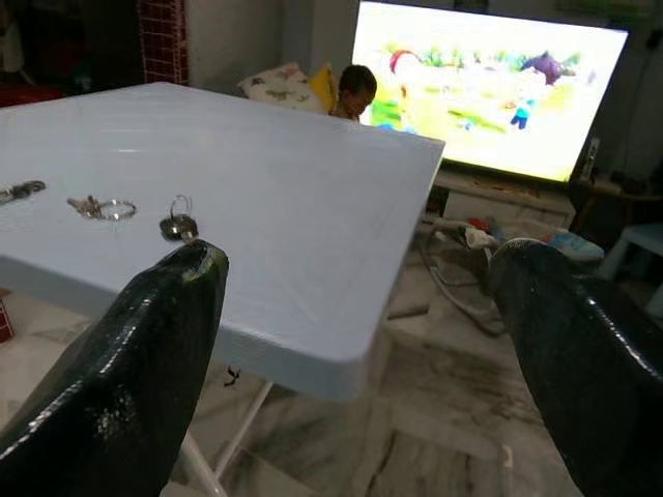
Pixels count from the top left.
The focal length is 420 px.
Prompt: how far apart the spot at (546,418) and the spot at (349,465)
A: 172.0 centimeters B: 56.5 centimeters C: 98.6 centimeters
Response: C: 98.6 centimeters

Prompt: From the camera, how far is the spot at (349,465)?
A: 95.0 centimeters B: 23.2 centimeters C: 192.4 centimeters D: 46.9 centimeters
Response: A: 95.0 centimeters

Prompt: What's farther from the viewpoint: the spot at (546,418) or the spot at (232,472)?
A: the spot at (232,472) B: the spot at (546,418)
Response: A: the spot at (232,472)

Prompt: Depth ordering question: the spot at (137,104) in front of the spot at (630,339) relative to the camera?
A: No B: Yes
Response: A: No

